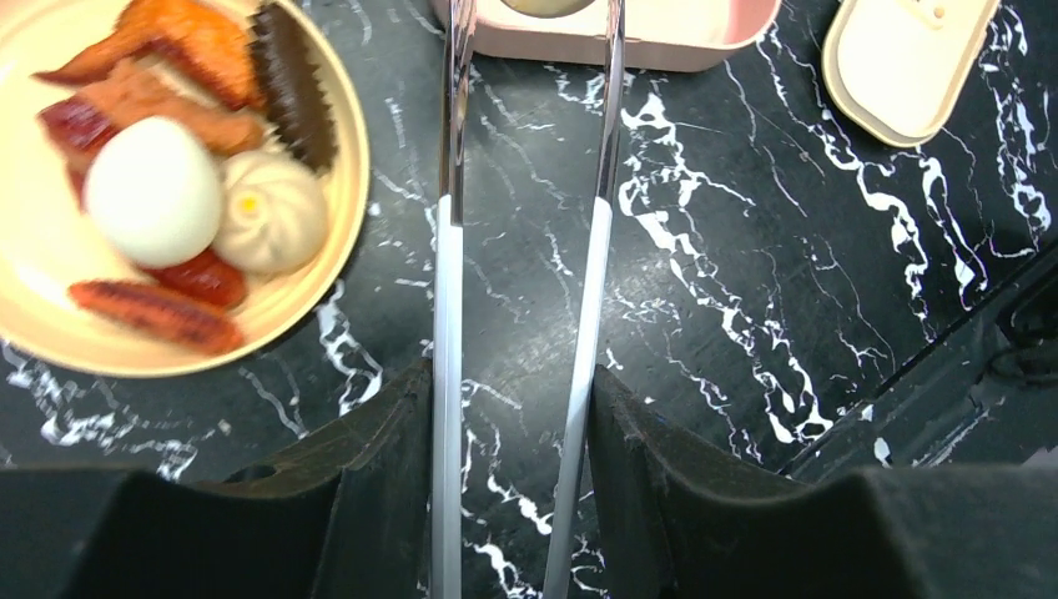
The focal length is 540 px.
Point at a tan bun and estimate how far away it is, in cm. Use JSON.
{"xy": [268, 212], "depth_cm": 24.5}
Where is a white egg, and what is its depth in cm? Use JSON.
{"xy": [154, 190], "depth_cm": 20.9}
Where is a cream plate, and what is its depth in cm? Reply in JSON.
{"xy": [30, 250], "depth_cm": 25.3}
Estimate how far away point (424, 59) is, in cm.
29.4
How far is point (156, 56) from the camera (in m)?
0.26
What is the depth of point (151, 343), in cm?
25.9
